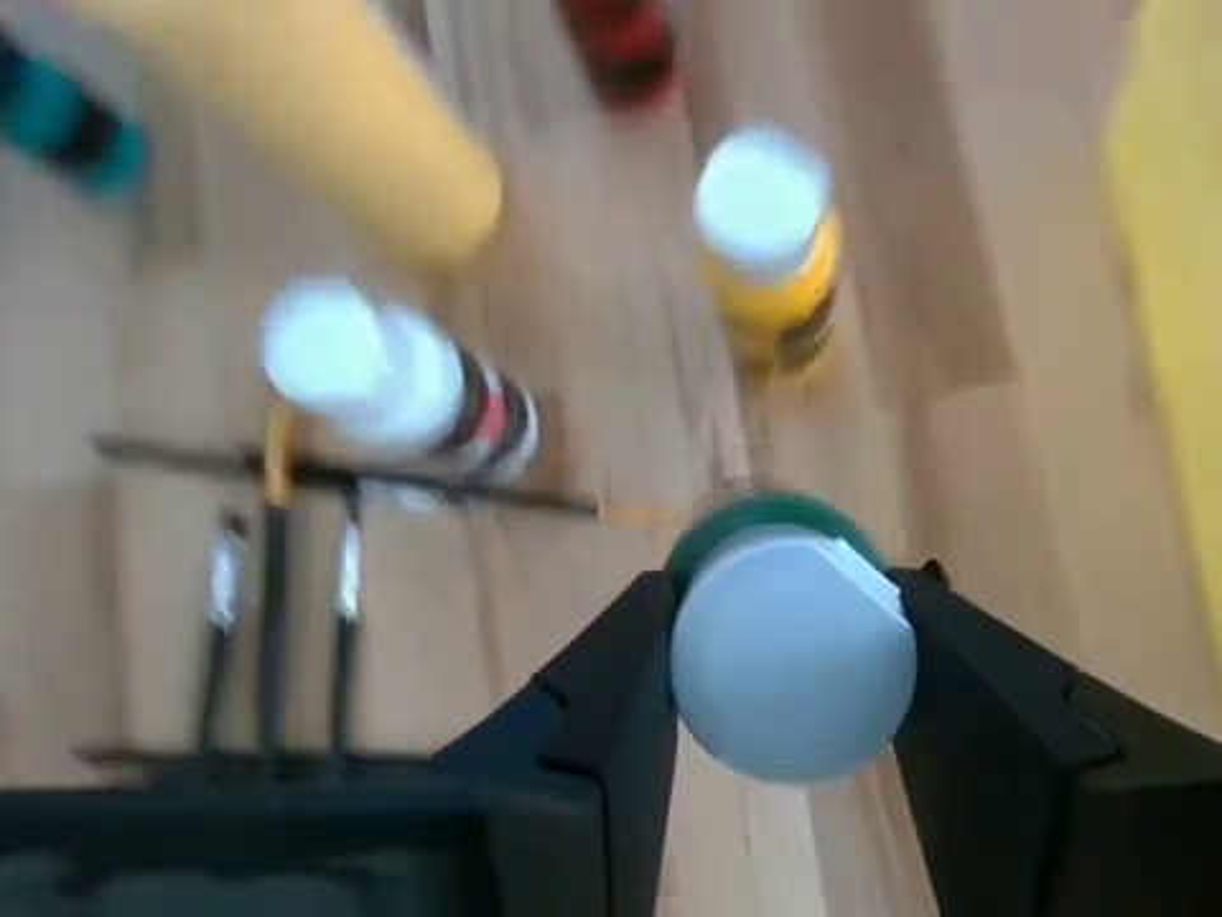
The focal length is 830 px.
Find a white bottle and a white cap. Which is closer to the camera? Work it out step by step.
White bottle: pixel (367, 365), depth ≈ 17.9 cm
White cap: pixel (790, 640), depth ≈ 8.9 cm
Depths: 8.9 < 17.9
Closer to the camera: white cap
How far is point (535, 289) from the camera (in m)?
0.282
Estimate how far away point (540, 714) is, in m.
0.066
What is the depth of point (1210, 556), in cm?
24.2
